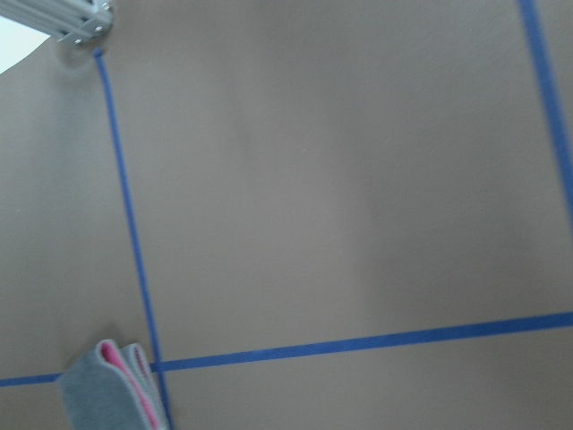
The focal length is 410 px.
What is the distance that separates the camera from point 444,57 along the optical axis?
0.321 meters

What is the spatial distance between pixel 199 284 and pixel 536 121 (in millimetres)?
324

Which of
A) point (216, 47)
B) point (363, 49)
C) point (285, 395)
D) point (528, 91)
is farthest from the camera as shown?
point (216, 47)

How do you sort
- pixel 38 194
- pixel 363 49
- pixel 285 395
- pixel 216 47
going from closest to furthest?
pixel 363 49
pixel 285 395
pixel 216 47
pixel 38 194

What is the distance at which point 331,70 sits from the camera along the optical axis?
0.359m

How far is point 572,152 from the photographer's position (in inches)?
11.25

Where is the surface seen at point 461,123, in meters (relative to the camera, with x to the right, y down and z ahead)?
(0.134, -0.070, 0.316)

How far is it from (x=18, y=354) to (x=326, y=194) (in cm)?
46.9

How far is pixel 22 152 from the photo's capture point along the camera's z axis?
20.98 inches

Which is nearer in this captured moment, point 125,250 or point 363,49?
point 363,49

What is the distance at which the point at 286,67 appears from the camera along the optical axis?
0.377 meters

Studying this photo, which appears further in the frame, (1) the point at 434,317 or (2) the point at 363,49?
(2) the point at 363,49

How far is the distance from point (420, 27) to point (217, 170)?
8.63 inches

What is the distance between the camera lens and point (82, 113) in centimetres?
48.7

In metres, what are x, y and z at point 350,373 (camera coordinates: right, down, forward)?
(0.056, 0.136, 0.355)

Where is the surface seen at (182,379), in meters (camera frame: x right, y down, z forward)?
(-0.106, 0.170, 0.428)

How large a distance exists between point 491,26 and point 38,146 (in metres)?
0.513

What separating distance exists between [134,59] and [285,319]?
321 millimetres

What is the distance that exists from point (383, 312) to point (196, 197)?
212 millimetres

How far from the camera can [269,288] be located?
38.7 cm

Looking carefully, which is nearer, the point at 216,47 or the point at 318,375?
the point at 318,375

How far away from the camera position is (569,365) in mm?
289

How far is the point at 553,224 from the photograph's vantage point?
0.292 meters
